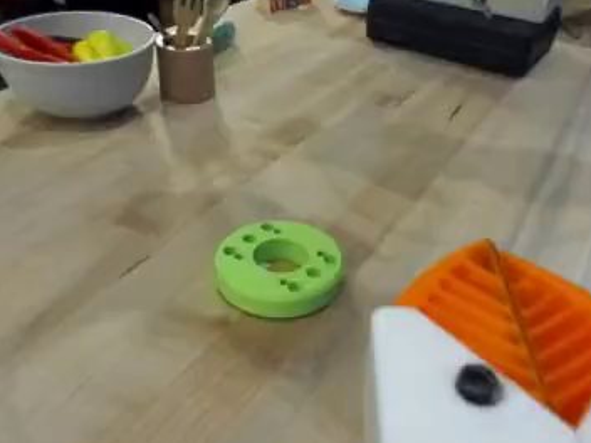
Let me know the depth of the small wooden cup located at [188, 67].
Answer: 0.643 m.
the camera and the surface at [259, 185] less than 0.9 m apart?
Answer: Yes.
How much deeper does the surface at [329, 52] sit in the image than the surface at [492, 113]?
Answer: 0.134 m.
Is the gap between the camera and the surface at [277, 4] smaller than 0.7 m?
Answer: No.
Now find how far the surface at [277, 4] is from the small wooden cup located at [188, 67].
Answer: 0.361 m.
Seen from the camera, which is farther off, the surface at [417, 135] or the surface at [235, 388]?
Answer: The surface at [417, 135].
